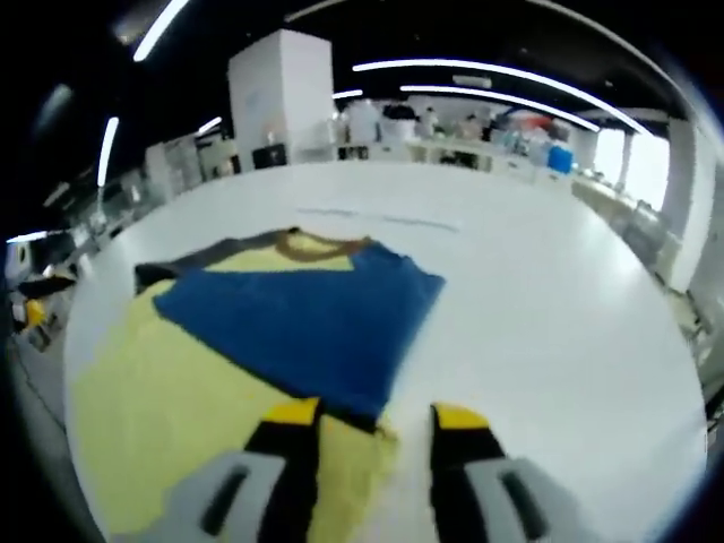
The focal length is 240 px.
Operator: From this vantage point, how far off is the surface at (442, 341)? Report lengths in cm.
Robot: 15.2 centimetres
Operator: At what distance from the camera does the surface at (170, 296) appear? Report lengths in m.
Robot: 0.212 metres
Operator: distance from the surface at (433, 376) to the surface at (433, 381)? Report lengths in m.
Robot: 0.004 metres
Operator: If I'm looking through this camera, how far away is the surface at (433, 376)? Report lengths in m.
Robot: 0.134 metres
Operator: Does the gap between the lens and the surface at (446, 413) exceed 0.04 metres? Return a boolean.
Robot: True
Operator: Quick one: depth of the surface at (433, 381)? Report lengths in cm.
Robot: 13.1 centimetres
